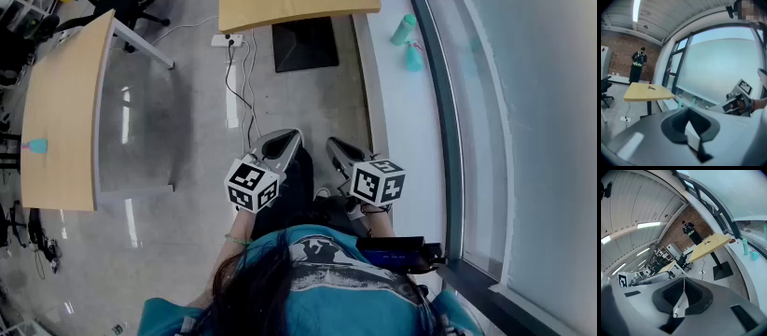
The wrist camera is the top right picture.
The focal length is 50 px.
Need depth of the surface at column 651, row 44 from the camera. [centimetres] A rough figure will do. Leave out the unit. 211
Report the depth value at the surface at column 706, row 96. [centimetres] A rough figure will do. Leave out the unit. 78
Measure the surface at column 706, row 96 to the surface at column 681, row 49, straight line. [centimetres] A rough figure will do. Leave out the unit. 157
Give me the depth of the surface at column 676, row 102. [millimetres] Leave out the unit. 1200
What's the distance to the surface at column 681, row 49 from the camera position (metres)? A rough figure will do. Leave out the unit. 1.42
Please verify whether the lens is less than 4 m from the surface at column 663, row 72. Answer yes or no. Yes
